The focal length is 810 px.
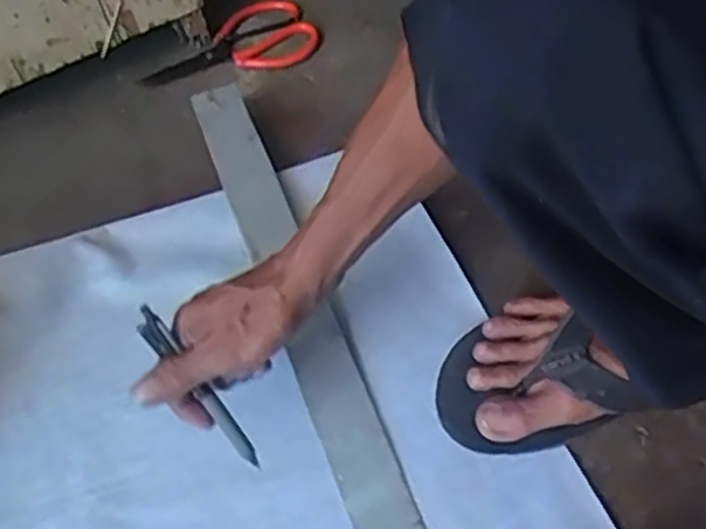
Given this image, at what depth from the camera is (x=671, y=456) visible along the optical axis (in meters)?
0.603

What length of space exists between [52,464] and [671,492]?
17.92 inches

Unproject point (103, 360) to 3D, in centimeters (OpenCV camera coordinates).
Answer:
(-20.3, 7.8, 64.9)

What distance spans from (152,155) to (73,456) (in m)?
0.330

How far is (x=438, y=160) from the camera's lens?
518mm

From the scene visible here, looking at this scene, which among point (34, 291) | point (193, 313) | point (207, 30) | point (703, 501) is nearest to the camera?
point (193, 313)

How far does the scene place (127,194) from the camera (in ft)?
2.625

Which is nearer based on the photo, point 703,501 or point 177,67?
point 703,501

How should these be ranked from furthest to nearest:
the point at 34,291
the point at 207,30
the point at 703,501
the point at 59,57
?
1. the point at 207,30
2. the point at 59,57
3. the point at 34,291
4. the point at 703,501

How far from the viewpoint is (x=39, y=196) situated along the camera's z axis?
779mm

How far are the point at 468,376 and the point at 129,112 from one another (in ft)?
1.462

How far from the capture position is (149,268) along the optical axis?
694 millimetres

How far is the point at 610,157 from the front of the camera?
28.6 centimetres

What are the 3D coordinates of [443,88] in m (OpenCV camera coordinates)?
(0.034, -0.067, 0.306)

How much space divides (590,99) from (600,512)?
0.395m

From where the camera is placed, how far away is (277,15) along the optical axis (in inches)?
35.64

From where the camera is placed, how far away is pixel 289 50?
2.863ft

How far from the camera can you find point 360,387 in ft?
2.078

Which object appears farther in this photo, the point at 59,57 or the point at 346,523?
the point at 59,57

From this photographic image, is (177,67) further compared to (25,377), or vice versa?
(177,67)

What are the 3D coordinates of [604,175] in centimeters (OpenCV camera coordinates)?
(9.1, -3.2, 29.4)

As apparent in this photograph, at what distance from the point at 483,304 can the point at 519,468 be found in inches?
5.42

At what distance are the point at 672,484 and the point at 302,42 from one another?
0.570m
